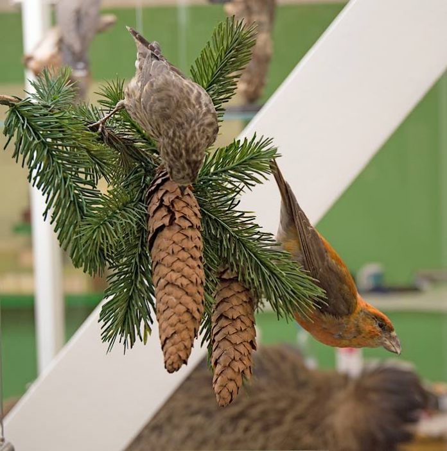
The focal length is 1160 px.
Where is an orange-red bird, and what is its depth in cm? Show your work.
Pixel: (334, 281)
Edges: (271, 163), (367, 346)
Size in the image = sqrt((367 - 271)^2 + (346 - 163)^2) = 207 px
Real size ≈ 14.8 cm
Depth = focal length * real size / size in the image = 1160 * 14.8 / 207 = 82.9 cm
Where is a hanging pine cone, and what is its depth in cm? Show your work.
Pixel: (176, 267)
Edges: (163, 170), (180, 365)
Size in the image = sqrt((180 - 163)^2 + (365 - 170)^2) = 196 px
Real size ≈ 11.9 cm
Depth = focal length * real size / size in the image = 1160 * 11.9 / 196 = 70.4 cm
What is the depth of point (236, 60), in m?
0.80
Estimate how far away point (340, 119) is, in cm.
120.3
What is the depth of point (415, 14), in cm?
117.7
